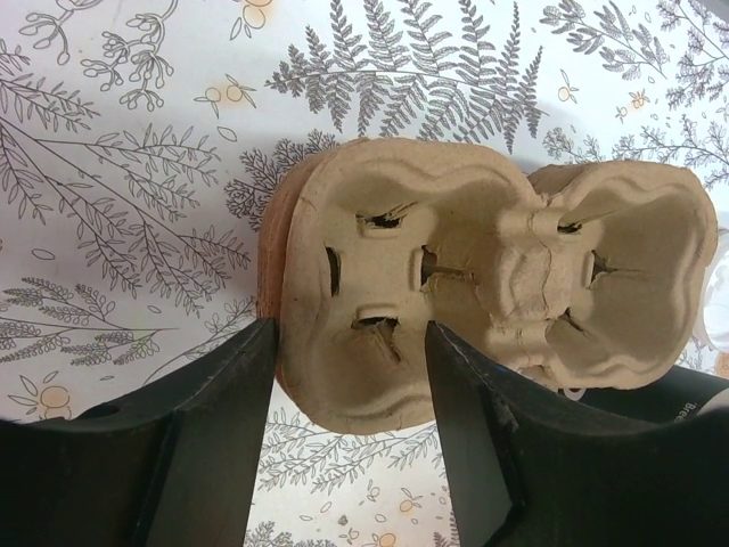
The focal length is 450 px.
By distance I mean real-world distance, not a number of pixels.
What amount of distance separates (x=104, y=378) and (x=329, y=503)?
0.139m

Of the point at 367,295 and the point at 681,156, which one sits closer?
the point at 367,295

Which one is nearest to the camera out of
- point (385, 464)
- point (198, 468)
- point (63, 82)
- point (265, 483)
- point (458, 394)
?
point (198, 468)

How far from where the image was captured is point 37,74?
16.7 cm

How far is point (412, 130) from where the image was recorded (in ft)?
0.752

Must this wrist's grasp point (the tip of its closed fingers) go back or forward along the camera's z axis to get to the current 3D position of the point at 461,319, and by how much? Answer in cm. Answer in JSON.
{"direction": "forward", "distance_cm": 4.2}

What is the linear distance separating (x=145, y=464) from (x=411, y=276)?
14.9 cm

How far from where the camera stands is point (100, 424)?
0.205 ft

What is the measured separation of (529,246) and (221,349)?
12.6 centimetres

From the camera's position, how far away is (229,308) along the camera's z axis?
210 millimetres

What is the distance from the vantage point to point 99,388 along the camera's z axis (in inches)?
7.67

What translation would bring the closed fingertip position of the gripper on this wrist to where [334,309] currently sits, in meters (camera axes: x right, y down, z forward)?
(-0.007, -0.005, 0.035)

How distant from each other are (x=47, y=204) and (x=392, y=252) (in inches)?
5.53

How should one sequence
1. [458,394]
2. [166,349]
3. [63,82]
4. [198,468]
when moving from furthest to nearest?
[166,349] → [63,82] → [458,394] → [198,468]

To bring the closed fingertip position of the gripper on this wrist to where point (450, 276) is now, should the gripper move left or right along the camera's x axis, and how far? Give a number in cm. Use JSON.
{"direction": "right", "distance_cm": 4.2}

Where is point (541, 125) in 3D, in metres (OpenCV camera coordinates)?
(0.109, -0.089, 0.259)

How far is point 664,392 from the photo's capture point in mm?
231

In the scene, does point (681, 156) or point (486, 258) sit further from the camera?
point (681, 156)

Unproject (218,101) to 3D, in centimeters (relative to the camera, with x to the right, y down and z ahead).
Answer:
(-6.0, -7.6, 19.2)

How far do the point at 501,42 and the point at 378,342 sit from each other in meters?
0.177

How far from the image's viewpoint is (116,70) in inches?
6.93

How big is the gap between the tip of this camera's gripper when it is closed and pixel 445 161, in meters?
0.066

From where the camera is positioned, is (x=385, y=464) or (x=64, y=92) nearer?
(x=64, y=92)

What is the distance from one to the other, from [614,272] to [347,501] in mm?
195

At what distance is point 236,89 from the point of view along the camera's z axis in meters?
0.194

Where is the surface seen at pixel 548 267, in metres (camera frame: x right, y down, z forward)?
(0.078, -0.004, 0.179)

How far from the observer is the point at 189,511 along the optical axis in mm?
74
